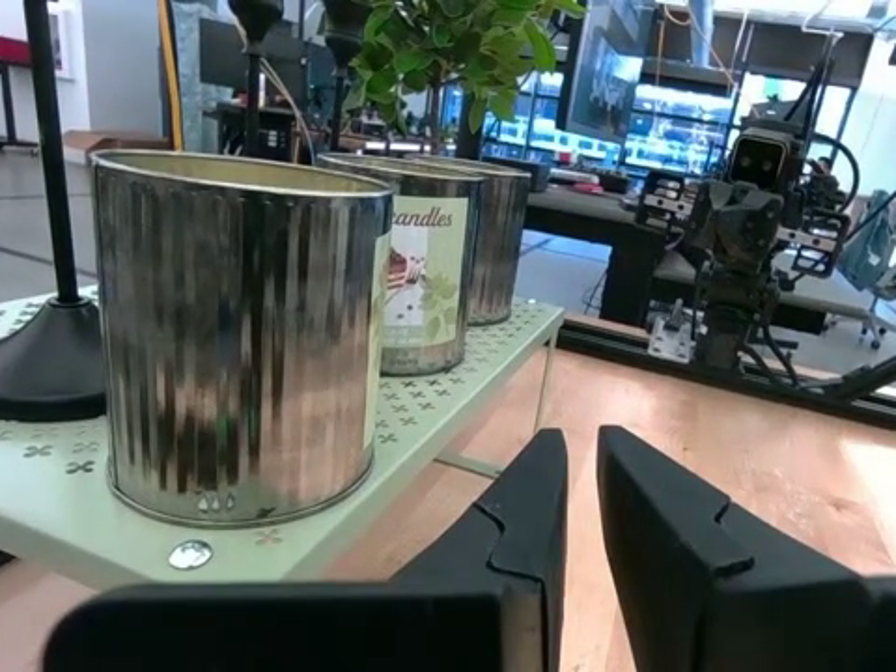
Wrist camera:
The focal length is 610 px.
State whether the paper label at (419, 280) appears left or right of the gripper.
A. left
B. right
A
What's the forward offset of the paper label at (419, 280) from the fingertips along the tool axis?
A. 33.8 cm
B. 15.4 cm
B
